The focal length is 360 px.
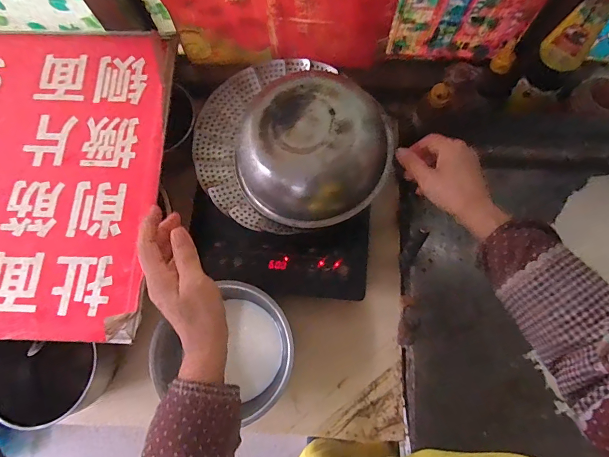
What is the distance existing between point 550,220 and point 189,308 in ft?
2.06

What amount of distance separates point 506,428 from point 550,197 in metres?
0.40

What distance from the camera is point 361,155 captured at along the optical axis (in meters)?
0.46

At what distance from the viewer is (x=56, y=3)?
61.0 cm

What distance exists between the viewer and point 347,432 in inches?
22.00

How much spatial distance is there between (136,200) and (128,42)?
0.26 metres

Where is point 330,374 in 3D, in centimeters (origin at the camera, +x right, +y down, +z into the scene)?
(4.4, 24.3, 59.3)

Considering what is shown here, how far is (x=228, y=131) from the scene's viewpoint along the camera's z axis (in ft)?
1.79

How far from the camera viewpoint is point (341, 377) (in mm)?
587

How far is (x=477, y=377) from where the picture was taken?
57.1 cm

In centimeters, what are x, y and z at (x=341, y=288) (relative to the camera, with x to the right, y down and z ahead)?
(6.0, 9.6, 57.0)

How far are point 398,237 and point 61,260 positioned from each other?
51.0 cm

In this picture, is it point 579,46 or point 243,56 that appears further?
point 243,56

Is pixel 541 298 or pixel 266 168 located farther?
pixel 266 168

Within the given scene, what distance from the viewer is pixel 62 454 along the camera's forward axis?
4.504 feet

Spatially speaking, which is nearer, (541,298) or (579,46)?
(541,298)

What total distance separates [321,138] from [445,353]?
40.6cm

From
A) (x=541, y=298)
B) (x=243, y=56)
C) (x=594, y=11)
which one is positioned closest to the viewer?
(x=541, y=298)

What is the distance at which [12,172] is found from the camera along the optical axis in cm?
52.6

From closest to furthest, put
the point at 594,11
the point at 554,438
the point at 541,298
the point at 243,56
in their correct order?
the point at 541,298 → the point at 594,11 → the point at 554,438 → the point at 243,56

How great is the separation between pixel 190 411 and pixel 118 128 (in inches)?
16.20

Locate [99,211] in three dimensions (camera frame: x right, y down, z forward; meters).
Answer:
(-0.278, -0.023, 0.505)

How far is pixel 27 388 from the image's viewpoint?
1.868ft
